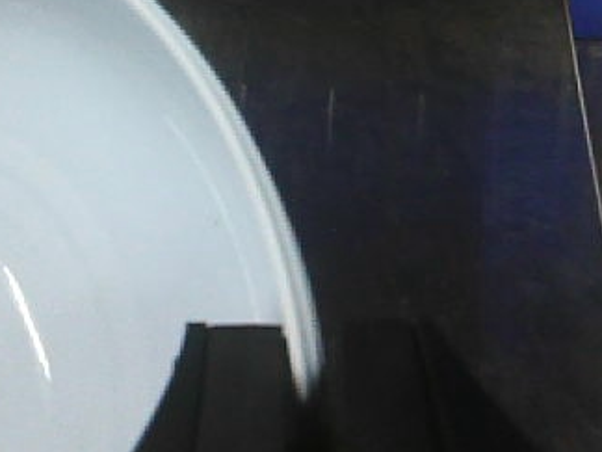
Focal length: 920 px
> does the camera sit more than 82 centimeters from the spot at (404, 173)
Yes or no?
no
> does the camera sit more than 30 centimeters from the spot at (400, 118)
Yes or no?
yes
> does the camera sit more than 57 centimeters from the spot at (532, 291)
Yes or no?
no
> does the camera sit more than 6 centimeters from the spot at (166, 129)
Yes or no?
yes
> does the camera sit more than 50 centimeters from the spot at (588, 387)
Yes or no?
no
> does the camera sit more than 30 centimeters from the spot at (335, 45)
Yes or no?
yes
